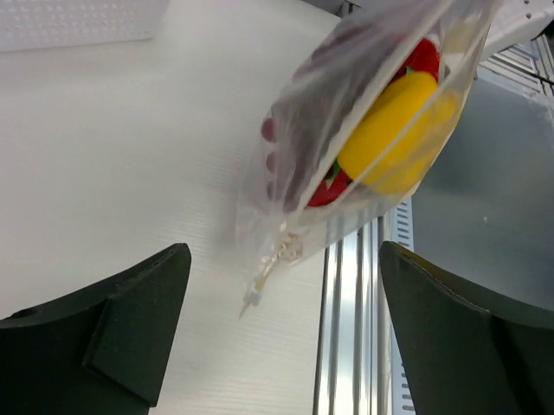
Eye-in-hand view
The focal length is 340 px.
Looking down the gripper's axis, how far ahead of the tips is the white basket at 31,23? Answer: 29.3 centimeters
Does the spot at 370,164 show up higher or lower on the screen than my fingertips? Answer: higher
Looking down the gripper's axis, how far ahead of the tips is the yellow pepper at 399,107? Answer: 9.5 centimeters
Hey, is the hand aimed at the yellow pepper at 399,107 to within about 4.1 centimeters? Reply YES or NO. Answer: NO
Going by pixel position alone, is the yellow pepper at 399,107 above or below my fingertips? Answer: above
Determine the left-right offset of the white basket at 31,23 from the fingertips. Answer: left 26.8 centimeters
